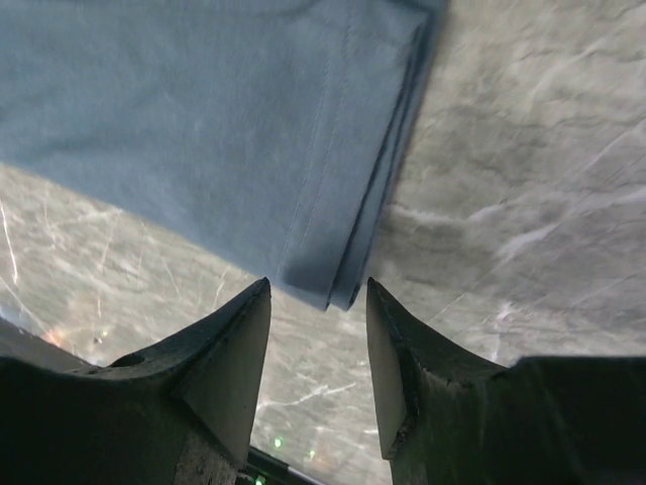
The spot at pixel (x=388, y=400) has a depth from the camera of nine centimetres.
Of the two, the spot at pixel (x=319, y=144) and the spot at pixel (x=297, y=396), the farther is the spot at pixel (x=297, y=396).
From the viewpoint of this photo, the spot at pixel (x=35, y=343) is forty-two centimetres away.
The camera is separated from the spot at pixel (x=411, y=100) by eleven centimetres.
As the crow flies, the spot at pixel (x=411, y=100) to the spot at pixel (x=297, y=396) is twenty-one centimetres.
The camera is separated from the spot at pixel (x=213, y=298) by twenty-two centimetres.
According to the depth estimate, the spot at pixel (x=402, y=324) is ten centimetres from the camera.
